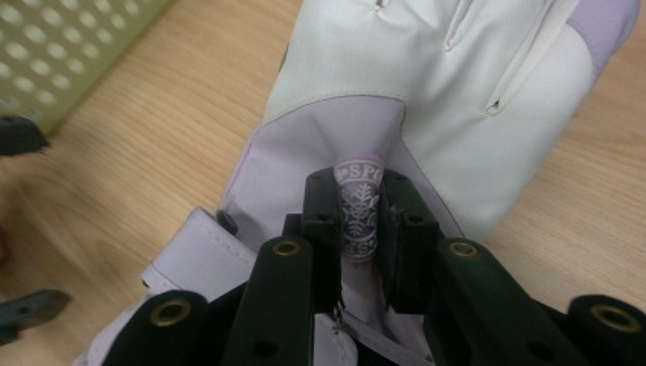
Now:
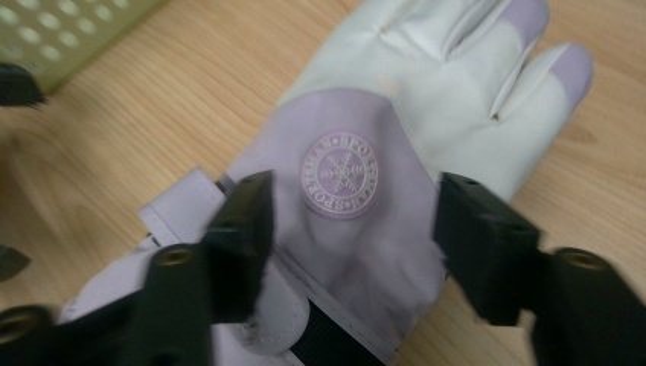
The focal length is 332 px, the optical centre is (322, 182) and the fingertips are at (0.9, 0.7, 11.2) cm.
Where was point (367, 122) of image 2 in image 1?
[380, 137]
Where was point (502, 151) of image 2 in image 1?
[499, 146]
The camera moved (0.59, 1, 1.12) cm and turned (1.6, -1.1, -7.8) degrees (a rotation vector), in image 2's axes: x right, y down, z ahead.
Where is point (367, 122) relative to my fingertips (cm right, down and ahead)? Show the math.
Match in image 1: (380, 137)
Lens distortion: small
Without the rotation = (380, 137) rotated by (-1.6, 1.1, 7.8) degrees = (391, 155)
Parallax in y = 155 - 122 = 33 px
Pixels from centre = 155 - 182 = -27 px
Depth = (focal length · move down - pixels from centre · move ahead) / parallax = (332 · 1 - (-27) · 1.12) / 33 = (332 - (-30.24)) / 33 = 362.24 / 33 = 11.0 cm
Right of the camera = (x - centre x) · depth / focal length = (367 - 322) · 11.0 / 332 = 1.5 cm
Down from the camera = (y - centre y) · depth / focal length = (122 - 182) · 11.0 / 332 = -2.0 cm
From the fingertips = (right, down, depth) - fingertips = (1.5, -2.0, 11.0) - (0.9, 0.7, 11.2) = (0.6, -2.7, -0.2) cm
Between the fingers? no
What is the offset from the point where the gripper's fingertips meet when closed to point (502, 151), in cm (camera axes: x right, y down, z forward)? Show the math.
Match in image 1: (499, 146)
Lens distortion: small
Without the rotation = (499, 146) rotated by (-1.6, 1.1, 7.8) degrees = (510, 180)
Parallax in y = 180 - 151 = 29 px
Pixels from centre = 180 - 182 = -2 px
Depth = (focal length · move down - pixels from centre · move ahead) / parallax = (332 · 1 - (-2) · 1.12) / 29 = (332 - (-2.24)) / 29 = 334.24 / 29 = 11.5 cm
Right of the camera = (x - centre x) · depth / focal length = (502 - 322) · 11.5 / 332 = 6.2 cm
Down from the camera = (y - centre y) · depth / focal length = (151 - 182) · 11.5 / 332 = -1.1 cm
From the fingertips = (right, down, depth) - fingertips = (6.2, -1.1, 11.5) - (0.9, 0.7, 11.2) = (5.3, -1.8, 0.3) cm
Between the fingers? no
